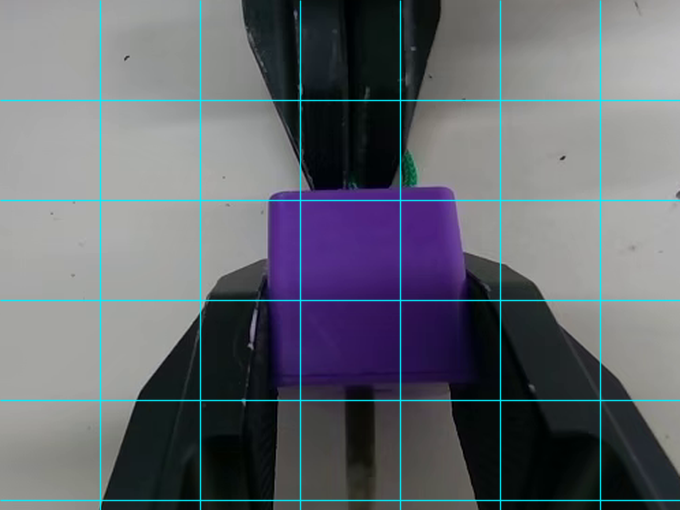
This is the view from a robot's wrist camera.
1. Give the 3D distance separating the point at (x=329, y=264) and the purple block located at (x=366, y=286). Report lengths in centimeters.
0.6cm.
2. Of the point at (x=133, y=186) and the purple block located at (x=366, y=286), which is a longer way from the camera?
The point at (x=133, y=186).
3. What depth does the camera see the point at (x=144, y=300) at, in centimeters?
10.0cm.
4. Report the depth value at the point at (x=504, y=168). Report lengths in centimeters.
10.9cm.
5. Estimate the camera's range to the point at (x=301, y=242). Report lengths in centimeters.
8.1cm.
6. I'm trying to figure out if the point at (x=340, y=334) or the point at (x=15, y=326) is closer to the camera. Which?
The point at (x=340, y=334).
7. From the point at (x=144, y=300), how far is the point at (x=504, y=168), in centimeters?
7.6cm.
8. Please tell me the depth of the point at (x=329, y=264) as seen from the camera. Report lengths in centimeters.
8.0cm.
